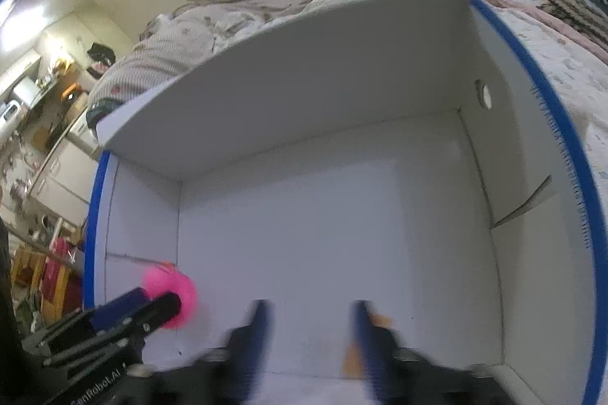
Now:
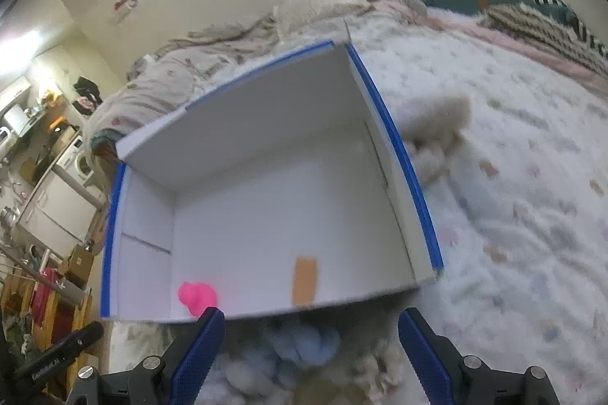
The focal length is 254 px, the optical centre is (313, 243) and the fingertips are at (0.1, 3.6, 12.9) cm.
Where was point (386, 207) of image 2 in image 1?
[488, 253]
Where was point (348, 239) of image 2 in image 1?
[436, 292]
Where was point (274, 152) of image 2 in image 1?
[324, 136]
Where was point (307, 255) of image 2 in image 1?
[375, 306]
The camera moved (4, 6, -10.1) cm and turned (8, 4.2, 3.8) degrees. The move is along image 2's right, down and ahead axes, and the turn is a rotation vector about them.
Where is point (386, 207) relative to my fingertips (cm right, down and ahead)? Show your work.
In image 1: (488, 253)
Lens distortion: too large to triangulate
Depth by eye ≈ 26.5 cm
Right of the camera ≈ 7.8 cm
Down from the camera ≈ -3.9 cm
From the fingertips = (right, down, depth) − fingertips = (7.8, -3.9, 26.5) − (0.1, 3.6, 12.9) = (7.7, -7.5, 13.6) cm
Would closing now pinch that exact spot? no
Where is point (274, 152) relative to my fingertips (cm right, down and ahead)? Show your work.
In image 1: (324, 136)
Lens distortion: small
Without the rotation = (324, 136) rotated by (-8, -4.2, -3.8) degrees = (300, 176)
Shift in x = 300 − 274 = 26 px
Pixels from centre = 300 − 313 = -13 px
Depth = (focal length × move right − pixels from centre × move ahead) / shift = (254 × 4 − (-13) × (-10.1)) / 26 = (1016 − 131.3) / 26 = 884.7 / 26 = 34.0 cm
Right of the camera ≈ -5.6 cm
Down from the camera ≈ -12.9 cm
From the fingertips = (right, down, depth) − fingertips = (-5.6, -12.9, 34.0) − (0.1, 3.6, 12.9) = (-5.7, -16.5, 21.1) cm
Would closing now pinch that exact spot? no
